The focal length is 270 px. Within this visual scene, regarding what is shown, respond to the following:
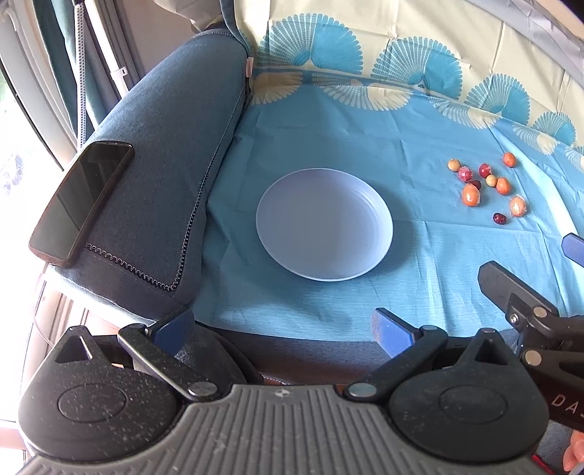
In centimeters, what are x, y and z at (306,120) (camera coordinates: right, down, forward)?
(4.6, -26.7, 54.6)

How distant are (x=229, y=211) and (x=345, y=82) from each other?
0.482m

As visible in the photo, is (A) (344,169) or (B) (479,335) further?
(A) (344,169)

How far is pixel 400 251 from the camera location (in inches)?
14.97

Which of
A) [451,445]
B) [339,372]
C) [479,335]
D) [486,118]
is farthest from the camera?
[486,118]

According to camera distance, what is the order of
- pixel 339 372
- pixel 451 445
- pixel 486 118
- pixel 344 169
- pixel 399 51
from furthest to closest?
pixel 486 118 → pixel 399 51 → pixel 344 169 → pixel 339 372 → pixel 451 445

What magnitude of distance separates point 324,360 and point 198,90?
0.462m

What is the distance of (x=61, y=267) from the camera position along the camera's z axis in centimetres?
19.9

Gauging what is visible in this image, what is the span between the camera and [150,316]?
27.3cm

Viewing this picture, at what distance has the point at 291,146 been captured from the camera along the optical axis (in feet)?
1.647

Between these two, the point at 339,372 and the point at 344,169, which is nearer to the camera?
the point at 339,372

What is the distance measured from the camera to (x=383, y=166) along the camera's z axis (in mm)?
476

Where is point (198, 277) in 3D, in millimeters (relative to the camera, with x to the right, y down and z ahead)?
(-112, 43, 342)

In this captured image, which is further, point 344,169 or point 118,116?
point 344,169

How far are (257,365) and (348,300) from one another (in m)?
0.145

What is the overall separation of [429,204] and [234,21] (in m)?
0.629

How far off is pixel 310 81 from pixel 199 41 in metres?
0.305

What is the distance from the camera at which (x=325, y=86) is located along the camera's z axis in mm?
614

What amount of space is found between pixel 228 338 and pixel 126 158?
25.2 centimetres

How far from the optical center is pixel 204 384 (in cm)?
6.2

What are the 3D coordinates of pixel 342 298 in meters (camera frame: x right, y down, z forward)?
(0.075, 0.072, 0.346)

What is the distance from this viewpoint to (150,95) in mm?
343

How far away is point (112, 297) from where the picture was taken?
0.740 feet
